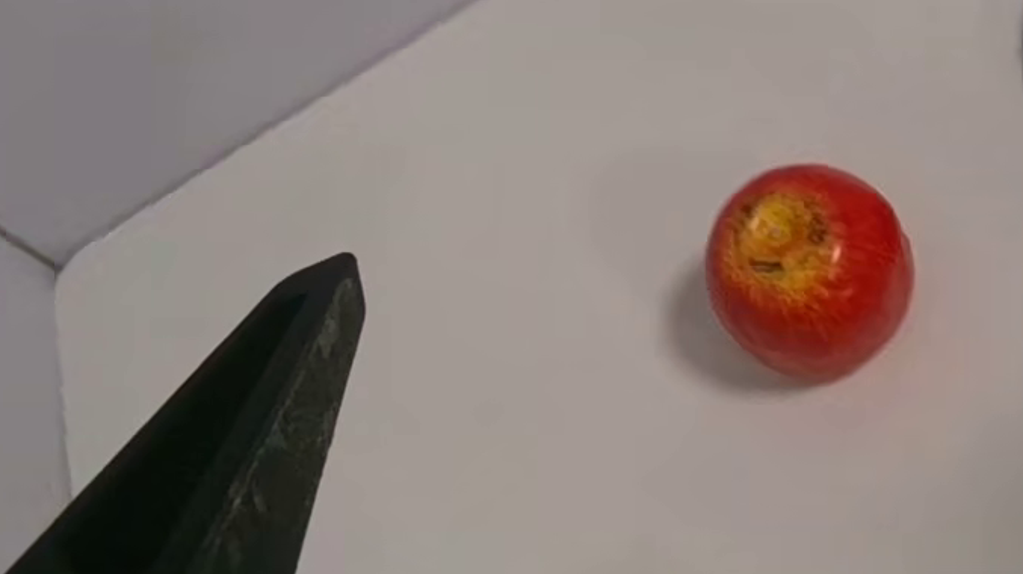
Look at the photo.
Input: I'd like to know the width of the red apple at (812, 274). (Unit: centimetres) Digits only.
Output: 7.9
